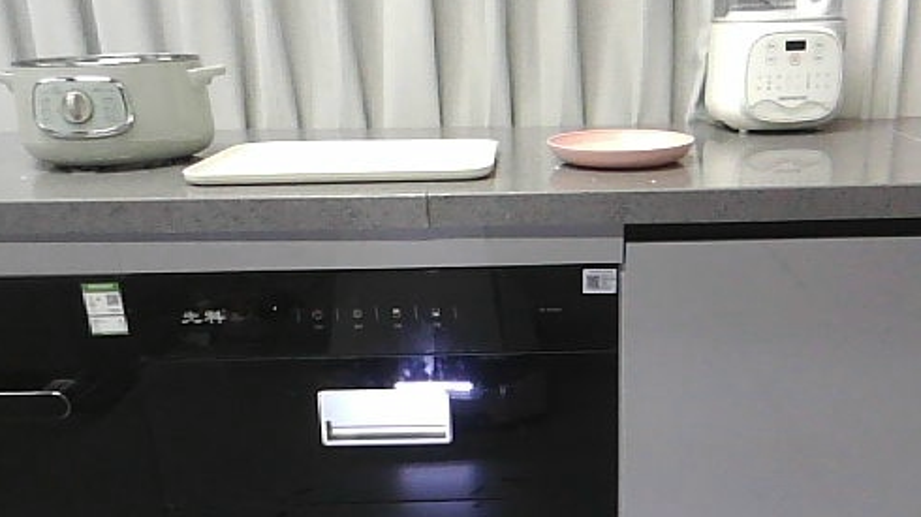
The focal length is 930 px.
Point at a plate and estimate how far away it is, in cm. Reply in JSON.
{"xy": [606, 155], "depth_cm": 118.2}
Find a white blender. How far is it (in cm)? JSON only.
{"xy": [777, 40], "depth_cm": 138.5}
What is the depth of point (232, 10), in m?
1.600
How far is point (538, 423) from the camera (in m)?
1.166
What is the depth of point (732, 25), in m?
1.355
